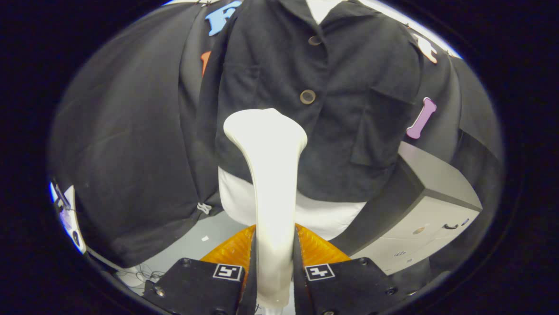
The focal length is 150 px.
Question: Quick check: how far is point 191,220 from the white mannequin torso at pixel 325,215 (millimeters)?
Answer: 1439 millimetres

Question: How far does the camera sit from the black buttoned jacket at pixel 330,95 (millimeters)?
Answer: 210 millimetres

Question: how much farther is the white mannequin torso at pixel 325,215 compared to the cream-white garment steamer at pixel 270,181
In millimeters, please.
Answer: 171 millimetres

Question: Please compute the straight-line distance between the cream-white garment steamer at pixel 270,181 and the black buttoned jacket at pixel 330,95. In millimeters, please.
Answer: 179 millimetres

Question: Would you say point 388,91 sits under 90 millimetres away from the camera?
Answer: No

Question: Judging from the image, how far is point 192,217 from point 318,254 (millimeters)?
Answer: 1567 millimetres

